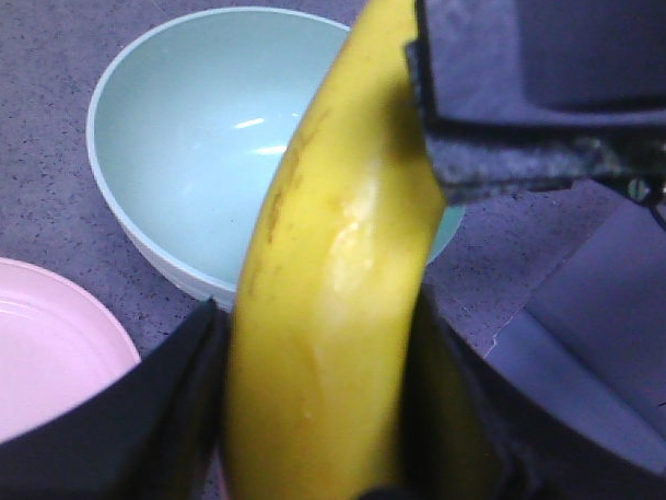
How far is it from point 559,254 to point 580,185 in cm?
8.0

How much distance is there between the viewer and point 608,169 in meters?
0.086

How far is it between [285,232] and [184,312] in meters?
0.223

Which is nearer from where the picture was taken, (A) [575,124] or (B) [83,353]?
(A) [575,124]

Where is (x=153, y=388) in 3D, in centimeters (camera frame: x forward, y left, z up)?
(8.5, 2.8, -2.2)

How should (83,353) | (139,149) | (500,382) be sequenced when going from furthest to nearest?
(139,149), (83,353), (500,382)

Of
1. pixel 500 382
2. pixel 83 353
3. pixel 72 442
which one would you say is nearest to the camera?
pixel 72 442

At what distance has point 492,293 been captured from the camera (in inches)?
14.59

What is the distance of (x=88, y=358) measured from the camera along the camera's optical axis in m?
0.277

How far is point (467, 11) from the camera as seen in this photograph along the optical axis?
3.12 inches

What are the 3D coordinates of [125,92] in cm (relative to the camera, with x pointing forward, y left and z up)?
(28.0, 11.0, 8.3)

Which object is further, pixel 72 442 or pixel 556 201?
pixel 556 201

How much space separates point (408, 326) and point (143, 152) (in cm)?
24.0

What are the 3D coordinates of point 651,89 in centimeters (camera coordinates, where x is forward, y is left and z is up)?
(7.8, -4.6, 2.3)

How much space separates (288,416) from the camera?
103 millimetres

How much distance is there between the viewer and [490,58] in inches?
3.13

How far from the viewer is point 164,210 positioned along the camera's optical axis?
0.313m

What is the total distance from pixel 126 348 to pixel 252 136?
0.167 meters

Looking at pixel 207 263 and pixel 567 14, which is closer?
pixel 567 14

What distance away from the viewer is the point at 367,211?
105mm

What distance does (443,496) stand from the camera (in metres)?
0.092

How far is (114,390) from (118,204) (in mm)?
162

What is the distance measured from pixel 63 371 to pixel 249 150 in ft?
0.580
